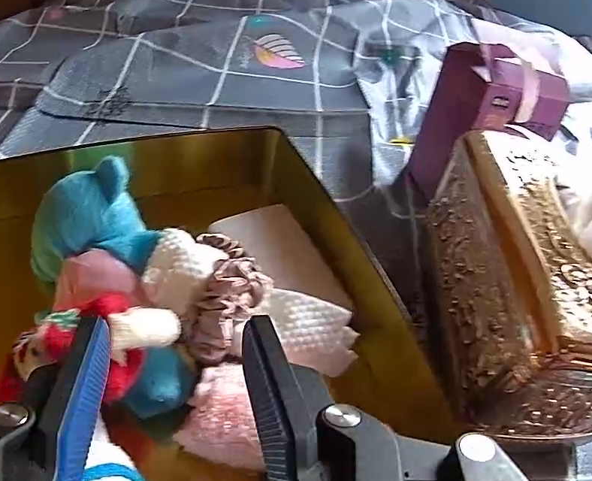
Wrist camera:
(1) From where this photo was taken, how far away is point 414,62? Reply in plain English.
Solution: I'd estimate 56.8 cm.
(2) More than 20 cm between the camera and point 421,249?
Solution: yes
(3) How far does point 470,274 lie from the point of view of this shot? Reply in plain English.
Solution: Roughly 23.7 cm.
(4) Depth difference? point 128,16 vs. point 527,380. Reply in plain English.
Solution: The gap is 37.0 cm.
(5) is point 191,107 more distant from the lens than point 405,282
Solution: yes
(6) How far apart are point 414,62 and point 405,282 in real space, point to point? Reply in plain English.
Solution: Around 37.0 cm.
